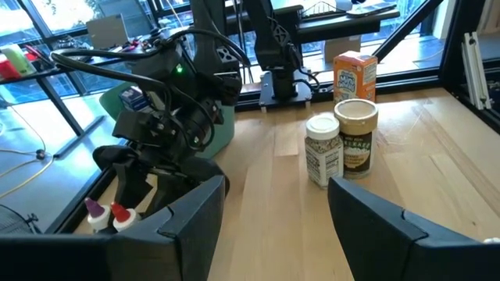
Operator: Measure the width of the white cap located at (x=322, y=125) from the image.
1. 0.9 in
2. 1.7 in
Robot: 2. 1.7 in
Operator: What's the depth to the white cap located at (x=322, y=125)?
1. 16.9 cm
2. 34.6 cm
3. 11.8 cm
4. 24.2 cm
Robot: 2. 34.6 cm
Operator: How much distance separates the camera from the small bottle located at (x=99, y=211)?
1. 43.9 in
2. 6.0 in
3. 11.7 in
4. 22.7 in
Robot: 3. 11.7 in
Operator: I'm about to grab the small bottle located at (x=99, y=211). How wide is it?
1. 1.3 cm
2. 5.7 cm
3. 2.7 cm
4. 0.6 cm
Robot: 3. 2.7 cm
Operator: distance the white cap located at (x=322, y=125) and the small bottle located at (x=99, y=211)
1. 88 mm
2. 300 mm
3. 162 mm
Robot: 2. 300 mm
